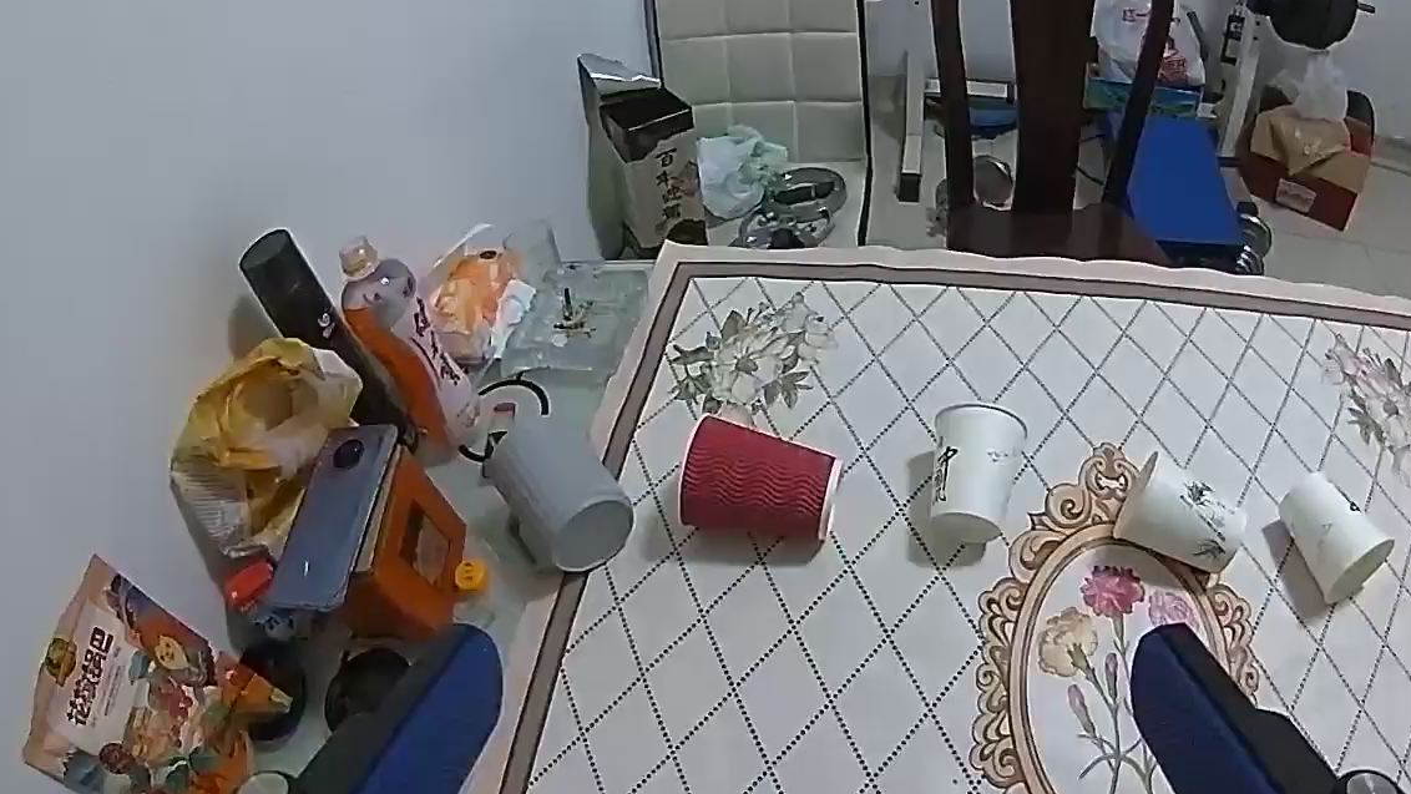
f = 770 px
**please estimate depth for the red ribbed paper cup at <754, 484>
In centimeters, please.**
~54.3 centimetres

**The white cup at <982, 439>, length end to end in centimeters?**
~10.4 centimetres

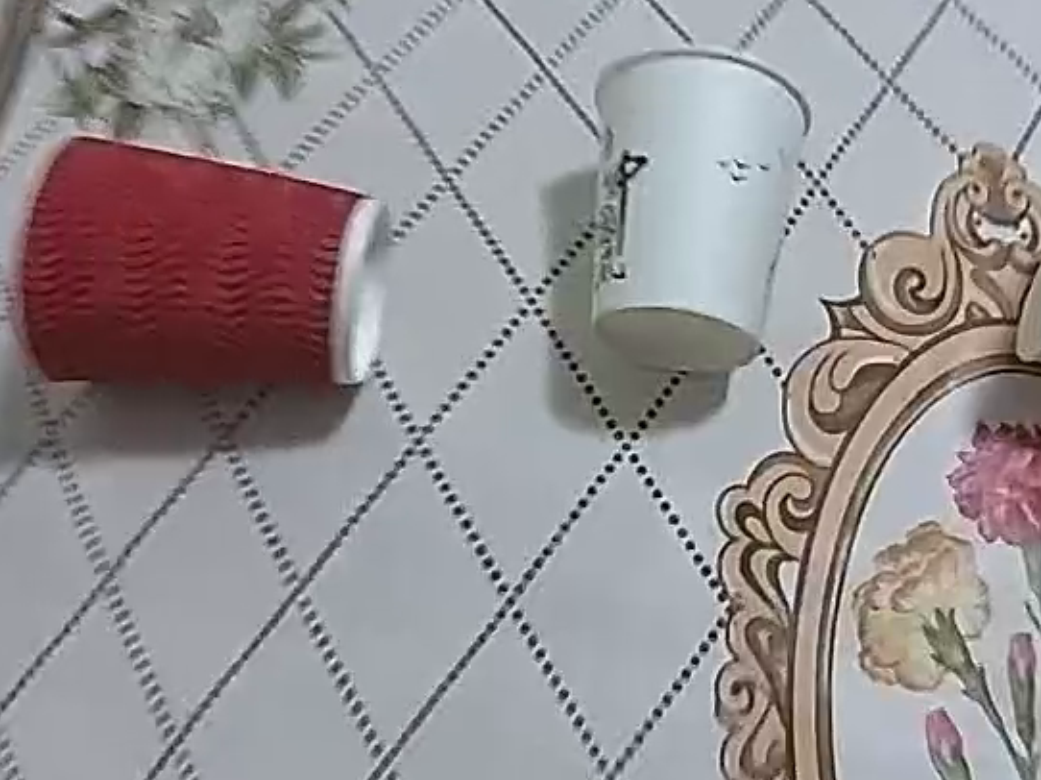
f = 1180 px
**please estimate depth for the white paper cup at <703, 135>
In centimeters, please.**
~34.5 centimetres

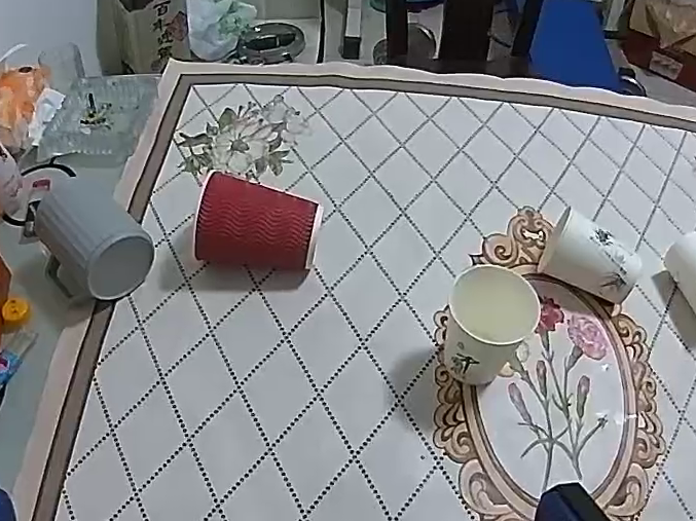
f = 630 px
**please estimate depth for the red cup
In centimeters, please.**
~55.8 centimetres

